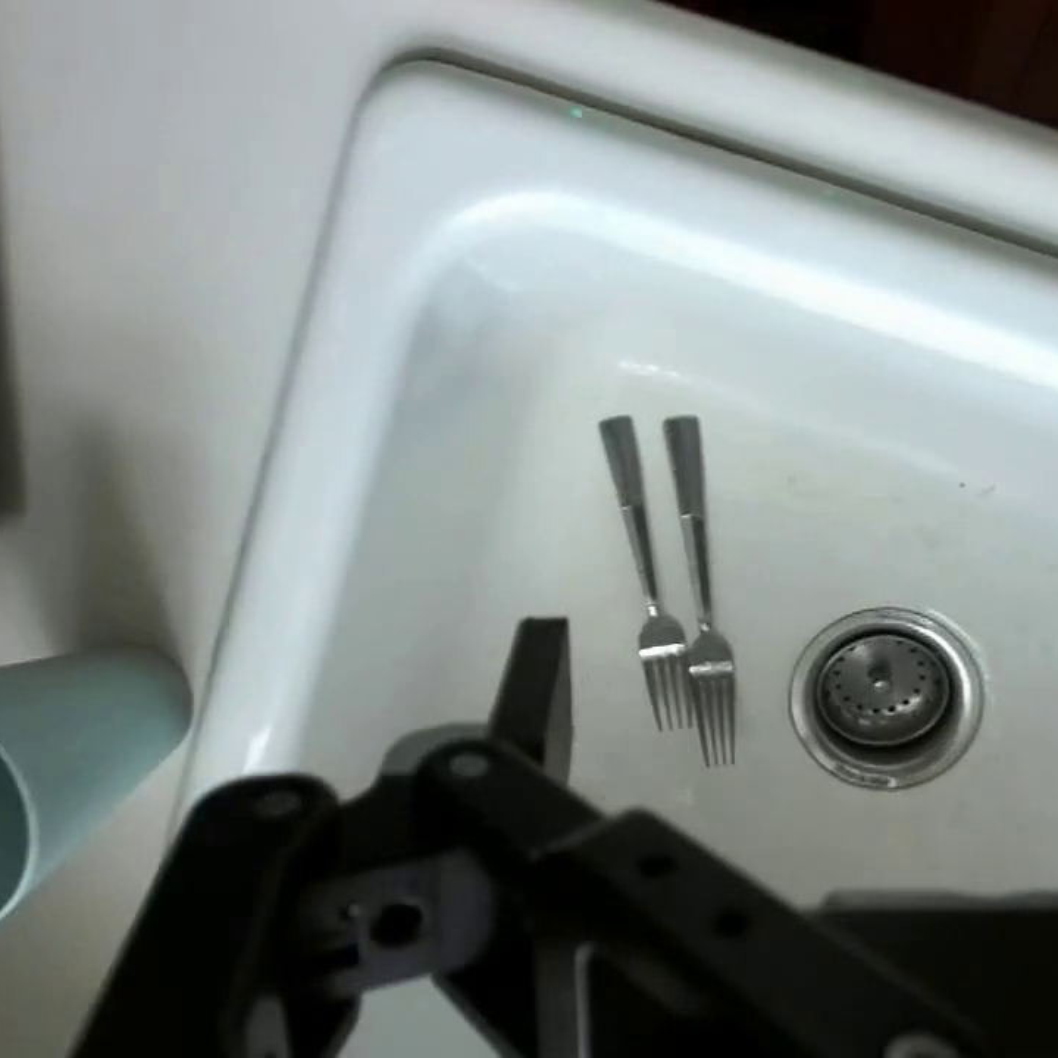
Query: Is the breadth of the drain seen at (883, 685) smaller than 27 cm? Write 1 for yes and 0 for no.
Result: 1
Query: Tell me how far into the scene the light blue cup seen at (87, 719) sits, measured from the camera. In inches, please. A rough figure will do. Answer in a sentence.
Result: The camera is separated from the light blue cup seen at (87, 719) by 16 in.
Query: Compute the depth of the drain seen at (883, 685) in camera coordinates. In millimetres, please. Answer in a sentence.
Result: The drain seen at (883, 685) appears at a camera distance of 660 mm.
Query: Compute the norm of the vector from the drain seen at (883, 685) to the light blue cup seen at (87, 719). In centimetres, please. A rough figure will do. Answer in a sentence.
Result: The 3D distance between the drain seen at (883, 685) and the light blue cup seen at (87, 719) comes to 43 cm.
